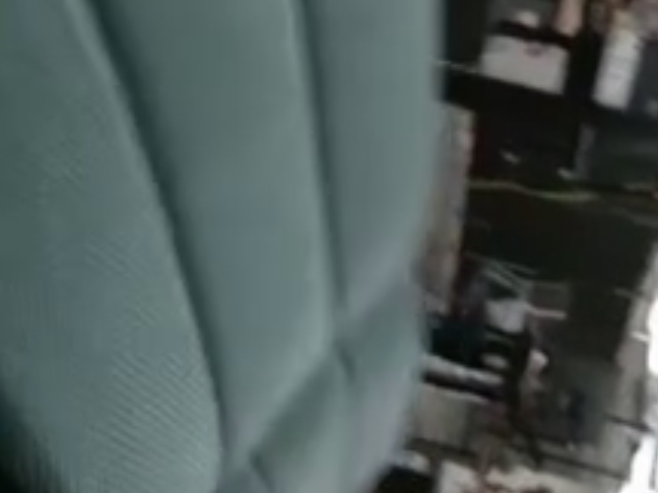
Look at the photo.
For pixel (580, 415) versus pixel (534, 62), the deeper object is pixel (580, 415).
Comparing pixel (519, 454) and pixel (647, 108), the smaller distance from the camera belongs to pixel (647, 108).
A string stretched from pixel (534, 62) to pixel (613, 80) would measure 0.4 meters.
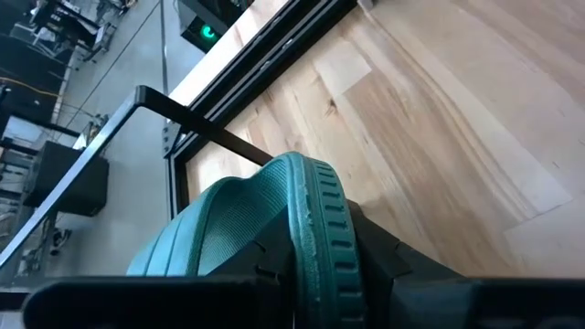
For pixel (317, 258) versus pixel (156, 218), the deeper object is pixel (156, 218).
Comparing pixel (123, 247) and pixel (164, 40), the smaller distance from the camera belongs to pixel (123, 247).
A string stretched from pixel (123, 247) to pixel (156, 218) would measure 0.5 meters.
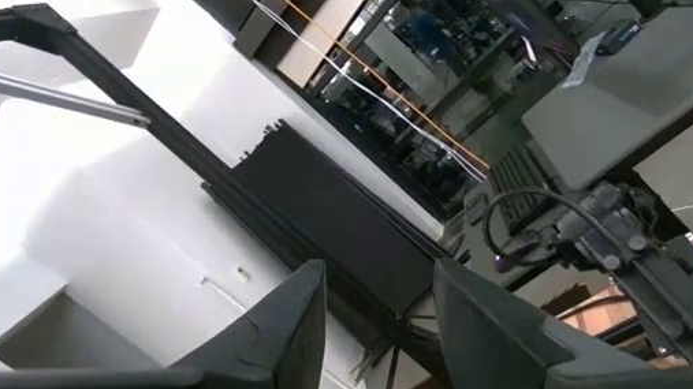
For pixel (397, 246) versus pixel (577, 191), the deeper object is pixel (397, 246).
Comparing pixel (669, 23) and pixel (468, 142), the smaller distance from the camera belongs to pixel (669, 23).
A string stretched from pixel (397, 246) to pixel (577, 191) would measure 2.6 meters.
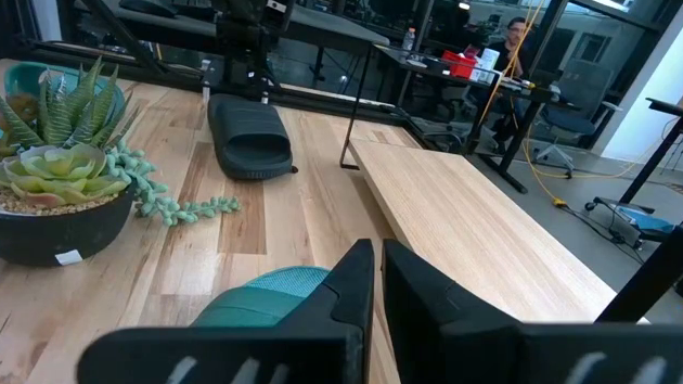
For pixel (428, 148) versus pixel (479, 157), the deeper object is pixel (479, 157).
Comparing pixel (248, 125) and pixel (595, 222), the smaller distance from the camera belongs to pixel (248, 125).
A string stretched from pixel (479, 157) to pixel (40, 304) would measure 3.8 meters.
